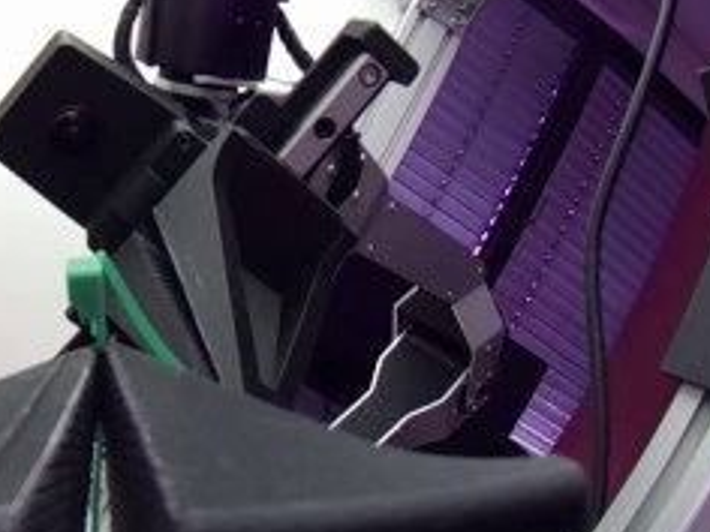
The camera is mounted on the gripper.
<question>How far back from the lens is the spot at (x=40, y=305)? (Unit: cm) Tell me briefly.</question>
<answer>Looking through the camera, the spot at (x=40, y=305) is about 76.1 centimetres away.</answer>
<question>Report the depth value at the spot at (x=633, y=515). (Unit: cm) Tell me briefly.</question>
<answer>The camera sees the spot at (x=633, y=515) at a depth of 15.5 centimetres.</answer>
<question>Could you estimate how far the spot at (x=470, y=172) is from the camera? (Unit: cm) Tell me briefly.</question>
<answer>From where the picture was taken, the spot at (x=470, y=172) is about 275.5 centimetres away.</answer>
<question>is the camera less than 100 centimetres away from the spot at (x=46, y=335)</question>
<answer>yes</answer>
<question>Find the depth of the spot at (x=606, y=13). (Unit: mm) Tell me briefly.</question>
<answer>The spot at (x=606, y=13) appears at a camera distance of 2498 millimetres.</answer>
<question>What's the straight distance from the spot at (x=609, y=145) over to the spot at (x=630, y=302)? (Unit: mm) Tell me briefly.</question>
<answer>Straight-line distance, the spot at (x=609, y=145) to the spot at (x=630, y=302): 660 millimetres.</answer>
